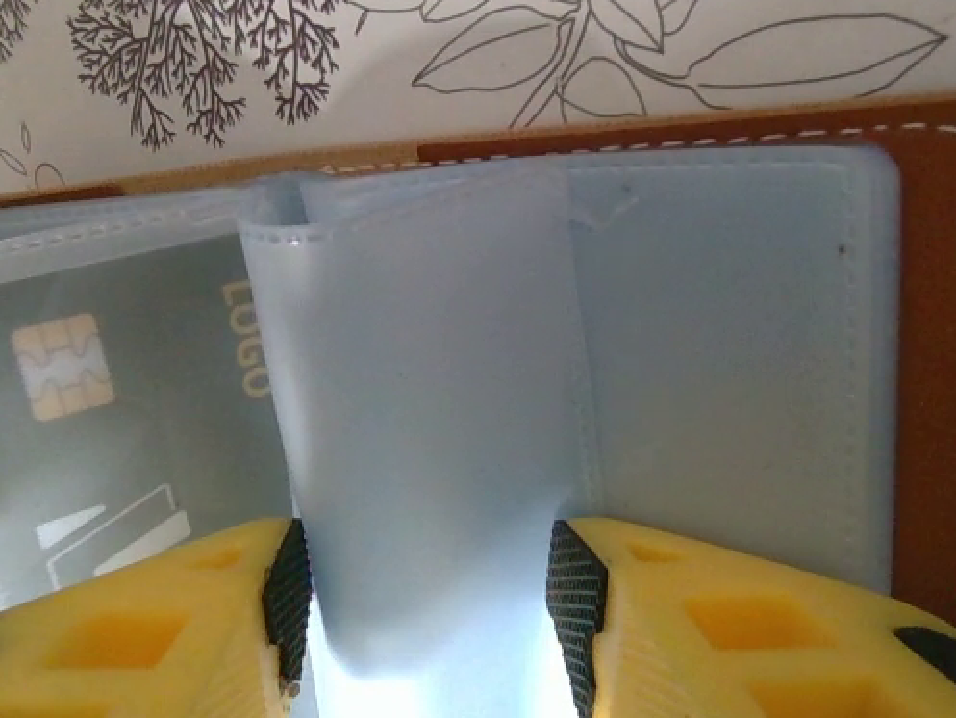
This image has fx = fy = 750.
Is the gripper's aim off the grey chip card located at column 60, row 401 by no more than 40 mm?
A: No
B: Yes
A: No
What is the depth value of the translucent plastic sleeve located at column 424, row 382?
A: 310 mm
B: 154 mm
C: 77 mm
C: 77 mm
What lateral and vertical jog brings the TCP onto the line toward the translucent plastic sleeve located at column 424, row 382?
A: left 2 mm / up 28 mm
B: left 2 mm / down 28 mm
A: left 2 mm / up 28 mm
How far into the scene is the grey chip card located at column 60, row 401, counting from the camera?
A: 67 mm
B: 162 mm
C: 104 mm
C: 104 mm
